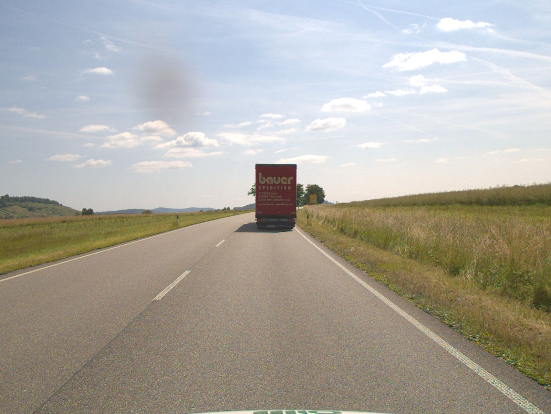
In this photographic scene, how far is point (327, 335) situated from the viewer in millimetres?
6711

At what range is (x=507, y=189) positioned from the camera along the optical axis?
3298cm

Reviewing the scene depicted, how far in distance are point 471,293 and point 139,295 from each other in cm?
584

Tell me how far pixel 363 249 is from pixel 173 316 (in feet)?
40.7

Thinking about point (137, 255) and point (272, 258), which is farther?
point (137, 255)

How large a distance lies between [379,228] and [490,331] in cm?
1497

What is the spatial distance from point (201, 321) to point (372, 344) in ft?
7.92

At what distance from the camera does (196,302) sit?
350 inches

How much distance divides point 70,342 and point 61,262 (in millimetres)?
10459

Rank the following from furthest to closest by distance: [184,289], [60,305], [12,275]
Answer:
[12,275] > [184,289] > [60,305]

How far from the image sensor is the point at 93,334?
6.72 metres

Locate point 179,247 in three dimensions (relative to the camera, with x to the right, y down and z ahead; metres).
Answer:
(-3.62, 1.47, 20.88)

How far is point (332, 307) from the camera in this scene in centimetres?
856

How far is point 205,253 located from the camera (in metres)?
18.1

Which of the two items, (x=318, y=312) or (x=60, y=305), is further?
(x=60, y=305)

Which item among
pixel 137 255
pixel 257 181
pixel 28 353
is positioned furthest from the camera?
pixel 257 181

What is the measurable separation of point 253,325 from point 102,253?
1310 cm

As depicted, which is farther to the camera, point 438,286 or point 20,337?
point 438,286

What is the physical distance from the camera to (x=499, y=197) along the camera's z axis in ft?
109

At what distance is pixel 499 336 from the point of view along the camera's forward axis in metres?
6.59

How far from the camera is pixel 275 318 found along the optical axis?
7690mm

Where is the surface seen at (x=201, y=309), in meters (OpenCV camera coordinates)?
(-1.09, 1.45, 8.24)

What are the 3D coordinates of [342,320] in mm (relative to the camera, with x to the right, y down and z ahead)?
(921, 1489, 7712)
